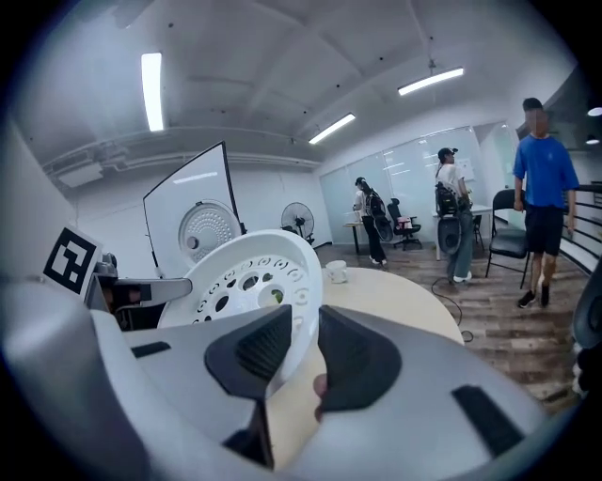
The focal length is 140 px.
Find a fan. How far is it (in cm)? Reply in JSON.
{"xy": [297, 218], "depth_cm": 284.8}
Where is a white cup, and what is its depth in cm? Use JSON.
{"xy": [337, 268], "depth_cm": 64.4}
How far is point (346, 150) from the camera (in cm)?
363.8
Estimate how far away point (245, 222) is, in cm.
319.7
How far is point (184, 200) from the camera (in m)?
0.856
